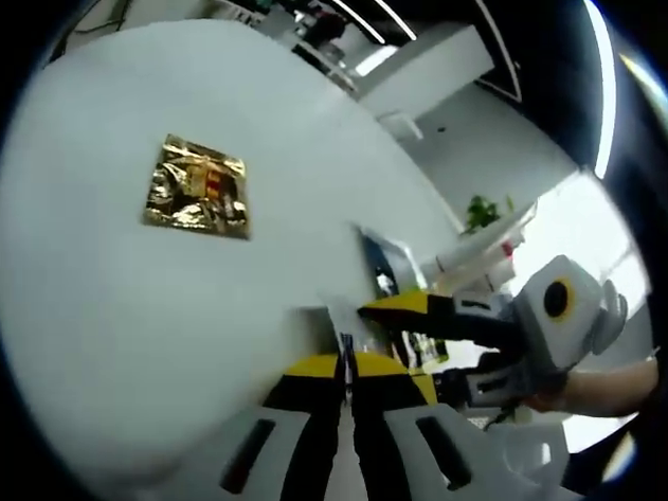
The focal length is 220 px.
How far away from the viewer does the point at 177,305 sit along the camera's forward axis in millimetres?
77

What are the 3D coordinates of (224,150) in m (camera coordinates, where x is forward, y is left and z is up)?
(0.140, 0.081, 0.073)

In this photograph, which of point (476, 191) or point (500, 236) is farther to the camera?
point (476, 191)

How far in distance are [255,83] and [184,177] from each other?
0.769 ft

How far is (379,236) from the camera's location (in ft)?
0.806

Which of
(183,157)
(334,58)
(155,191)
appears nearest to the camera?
(155,191)

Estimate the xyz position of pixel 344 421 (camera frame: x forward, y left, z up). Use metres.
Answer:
(0.101, -0.005, -0.097)

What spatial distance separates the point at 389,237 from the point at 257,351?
0.210m

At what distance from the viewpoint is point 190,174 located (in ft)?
0.353

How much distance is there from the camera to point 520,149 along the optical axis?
192.6 centimetres

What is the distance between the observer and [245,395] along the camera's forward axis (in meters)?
0.077

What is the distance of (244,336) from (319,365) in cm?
3.7

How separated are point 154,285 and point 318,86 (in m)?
0.623

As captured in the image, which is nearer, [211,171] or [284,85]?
[211,171]

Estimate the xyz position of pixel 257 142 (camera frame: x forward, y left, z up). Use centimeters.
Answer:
(17.4, 6.7, 9.4)

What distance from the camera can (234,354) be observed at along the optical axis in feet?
0.279

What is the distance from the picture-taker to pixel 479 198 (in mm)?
910

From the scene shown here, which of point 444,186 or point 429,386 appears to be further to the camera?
point 444,186

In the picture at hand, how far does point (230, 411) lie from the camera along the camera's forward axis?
6.8 centimetres

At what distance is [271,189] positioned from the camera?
159 mm

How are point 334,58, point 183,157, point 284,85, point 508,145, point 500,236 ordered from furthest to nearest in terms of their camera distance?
1. point 334,58
2. point 508,145
3. point 284,85
4. point 500,236
5. point 183,157

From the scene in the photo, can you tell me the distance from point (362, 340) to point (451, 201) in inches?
115.17

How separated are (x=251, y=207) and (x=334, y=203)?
97 millimetres
